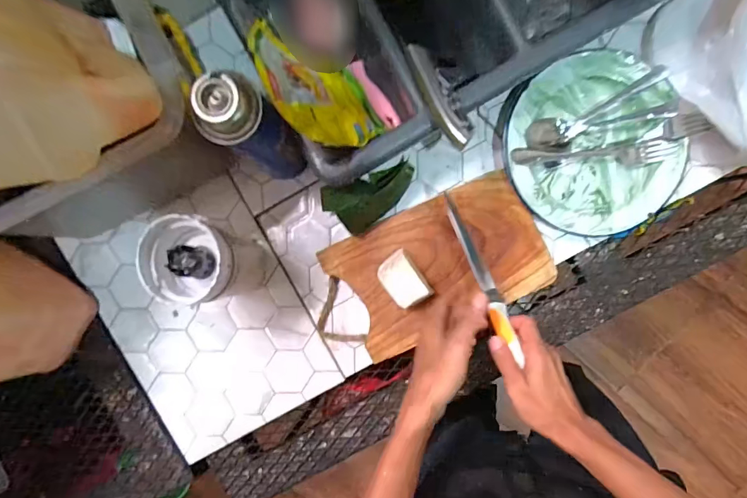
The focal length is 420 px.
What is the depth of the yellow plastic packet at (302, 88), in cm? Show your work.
Edges: (248, 47), (387, 128)
Physical size ≈ 17.2 cm
Size in pixels = sqrt((387 - 248)^2 + (128 - 47)^2) = 161 px
Distance = focal length * physical size / size in pixels = 420 * 17.2 / 161 = 44.9 cm
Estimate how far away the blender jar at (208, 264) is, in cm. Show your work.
Edges: (136, 253), (270, 253)
Physical size ≈ 15.8 cm
Size in pixels = 270 - 136 = 134 px
Distance = focal length * physical size / size in pixels = 420 * 15.8 / 134 = 49.5 cm
